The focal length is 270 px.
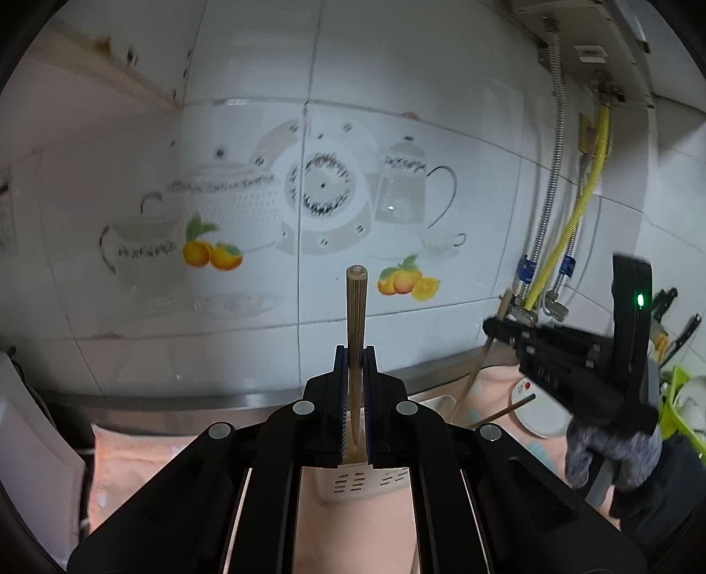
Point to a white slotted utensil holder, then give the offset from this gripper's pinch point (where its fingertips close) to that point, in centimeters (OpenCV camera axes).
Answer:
(362,484), offset (0.9, 21.4, 14.3)

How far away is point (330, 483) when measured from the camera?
25.8 cm

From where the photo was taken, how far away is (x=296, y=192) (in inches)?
10.20

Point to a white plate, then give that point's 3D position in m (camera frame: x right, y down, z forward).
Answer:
(541,409), at (0.413, 0.274, 0.453)

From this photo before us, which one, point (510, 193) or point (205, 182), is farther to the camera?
point (510, 193)

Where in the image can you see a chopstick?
[356, 305]

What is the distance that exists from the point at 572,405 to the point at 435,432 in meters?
0.128

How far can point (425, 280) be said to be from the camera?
1.211 ft

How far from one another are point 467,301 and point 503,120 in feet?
0.968

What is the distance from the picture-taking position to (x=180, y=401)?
30.0cm

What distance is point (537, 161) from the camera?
353 mm

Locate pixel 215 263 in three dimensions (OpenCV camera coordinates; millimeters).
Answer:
(-146, -23, 259)

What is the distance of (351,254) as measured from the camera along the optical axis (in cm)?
31.1

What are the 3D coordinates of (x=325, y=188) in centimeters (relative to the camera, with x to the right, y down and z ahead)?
(-3.0, -10.0, 26.8)

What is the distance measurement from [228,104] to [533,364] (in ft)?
1.091

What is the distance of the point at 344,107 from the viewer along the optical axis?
234 mm

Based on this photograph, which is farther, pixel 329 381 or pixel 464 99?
pixel 464 99

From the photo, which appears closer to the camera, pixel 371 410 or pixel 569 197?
pixel 371 410

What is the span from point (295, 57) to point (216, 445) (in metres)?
0.301

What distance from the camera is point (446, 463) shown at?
0.052m
